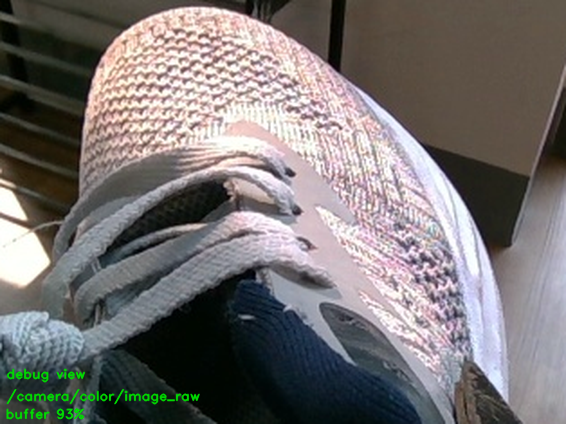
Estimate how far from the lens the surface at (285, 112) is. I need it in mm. 159 millimeters
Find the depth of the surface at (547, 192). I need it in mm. 1031 millimeters
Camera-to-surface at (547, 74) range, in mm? 741 millimeters
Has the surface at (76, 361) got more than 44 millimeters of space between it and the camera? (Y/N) Y
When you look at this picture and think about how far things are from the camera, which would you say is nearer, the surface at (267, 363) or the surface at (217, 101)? the surface at (267, 363)
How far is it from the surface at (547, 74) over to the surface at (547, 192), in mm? 333 millimeters
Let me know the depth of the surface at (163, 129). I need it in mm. 151 millimeters
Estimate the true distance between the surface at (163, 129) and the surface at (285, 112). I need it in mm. 26 millimeters
